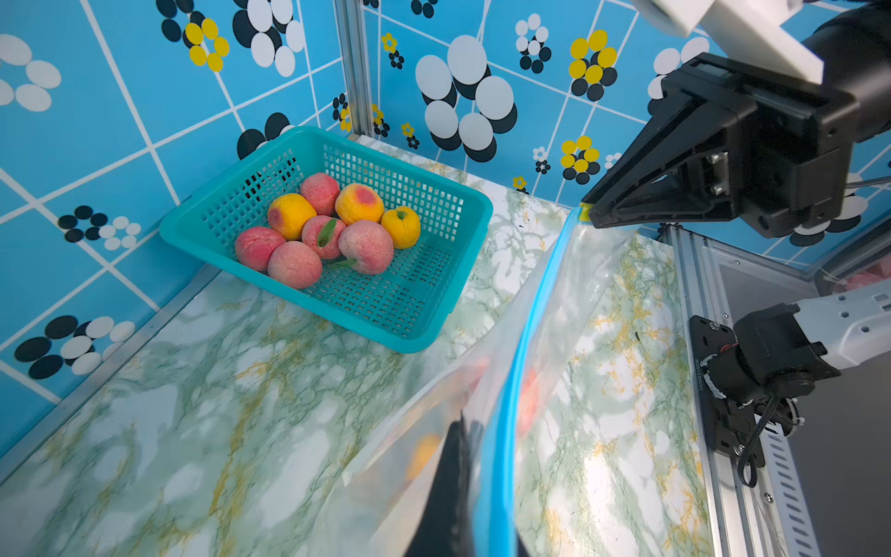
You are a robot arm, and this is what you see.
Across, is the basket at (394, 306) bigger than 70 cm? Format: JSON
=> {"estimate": false}
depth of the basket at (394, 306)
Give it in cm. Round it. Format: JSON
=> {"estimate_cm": 47}
